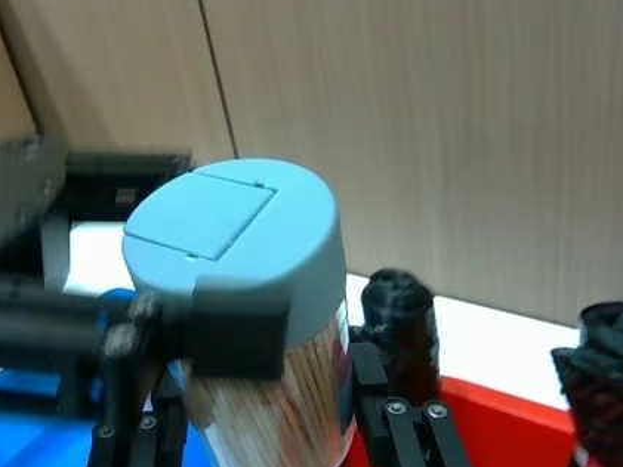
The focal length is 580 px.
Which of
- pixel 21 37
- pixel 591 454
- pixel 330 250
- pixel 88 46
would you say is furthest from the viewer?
pixel 21 37

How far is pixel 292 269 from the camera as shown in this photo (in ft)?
0.350

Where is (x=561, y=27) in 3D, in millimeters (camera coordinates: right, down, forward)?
(168, -140, 399)

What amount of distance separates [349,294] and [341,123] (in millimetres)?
178

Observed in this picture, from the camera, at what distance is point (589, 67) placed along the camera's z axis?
1.322 feet

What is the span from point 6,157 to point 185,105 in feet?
1.688

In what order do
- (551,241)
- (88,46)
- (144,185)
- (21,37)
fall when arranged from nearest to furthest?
(144,185), (551,241), (88,46), (21,37)

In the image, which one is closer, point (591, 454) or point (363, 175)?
point (591, 454)

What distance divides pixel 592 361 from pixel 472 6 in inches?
10.51

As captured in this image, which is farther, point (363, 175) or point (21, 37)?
point (21, 37)

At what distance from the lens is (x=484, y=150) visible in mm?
476

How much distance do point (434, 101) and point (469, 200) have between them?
0.300 ft

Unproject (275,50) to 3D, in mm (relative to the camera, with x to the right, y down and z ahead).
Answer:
(-33, -172, 537)

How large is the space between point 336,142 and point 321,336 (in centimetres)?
44.5

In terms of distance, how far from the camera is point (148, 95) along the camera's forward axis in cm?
66.9

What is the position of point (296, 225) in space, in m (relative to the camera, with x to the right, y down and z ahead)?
(-0.003, -0.002, 0.116)

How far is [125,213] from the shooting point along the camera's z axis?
16.8cm

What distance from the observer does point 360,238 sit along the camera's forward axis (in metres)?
0.600

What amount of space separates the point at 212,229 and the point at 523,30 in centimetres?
36.8

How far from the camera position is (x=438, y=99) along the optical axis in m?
0.475

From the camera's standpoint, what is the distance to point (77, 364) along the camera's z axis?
9.5 cm

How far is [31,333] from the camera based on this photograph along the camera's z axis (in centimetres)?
9.3

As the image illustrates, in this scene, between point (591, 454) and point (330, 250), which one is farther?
point (591, 454)
